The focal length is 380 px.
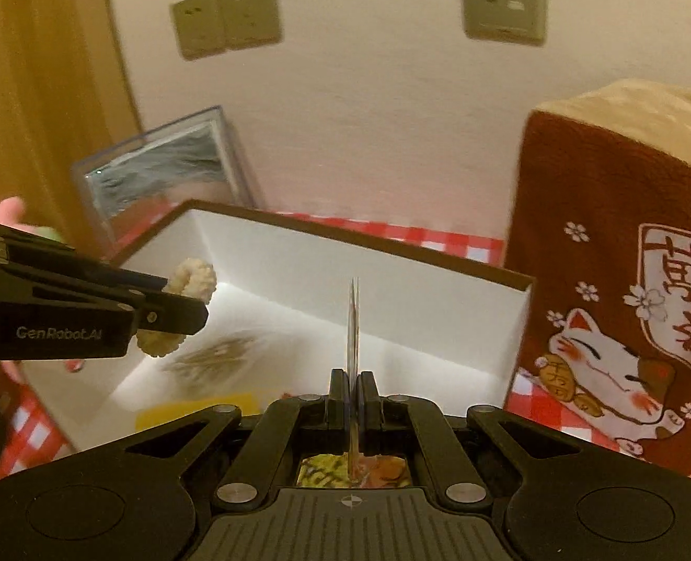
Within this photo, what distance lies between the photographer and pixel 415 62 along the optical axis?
1.209 feet

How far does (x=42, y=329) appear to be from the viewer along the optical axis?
0.294 ft

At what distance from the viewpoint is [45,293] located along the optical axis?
9.5 cm

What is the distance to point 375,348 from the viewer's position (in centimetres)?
35.5

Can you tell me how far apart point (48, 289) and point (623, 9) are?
0.47 metres

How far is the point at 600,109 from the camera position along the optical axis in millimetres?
179

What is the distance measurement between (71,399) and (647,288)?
466mm

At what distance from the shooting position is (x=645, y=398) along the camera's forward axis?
0.659ft

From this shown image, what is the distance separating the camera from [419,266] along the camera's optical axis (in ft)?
0.92

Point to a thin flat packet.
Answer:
(353, 333)

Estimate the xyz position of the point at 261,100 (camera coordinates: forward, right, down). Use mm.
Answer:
(465, -110, -236)

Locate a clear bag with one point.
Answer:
(216, 359)

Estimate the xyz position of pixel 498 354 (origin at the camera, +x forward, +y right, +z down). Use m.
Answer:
(0.293, 0.123, 0.059)

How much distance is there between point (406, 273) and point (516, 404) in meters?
0.14

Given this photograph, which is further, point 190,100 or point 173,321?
point 190,100

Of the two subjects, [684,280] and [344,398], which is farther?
[684,280]

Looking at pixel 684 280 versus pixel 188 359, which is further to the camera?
pixel 188 359

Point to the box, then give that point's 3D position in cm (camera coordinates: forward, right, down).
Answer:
(352, 245), at (30.4, 0.5, -2.7)

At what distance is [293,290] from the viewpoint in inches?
15.10

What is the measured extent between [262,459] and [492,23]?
40.8 centimetres
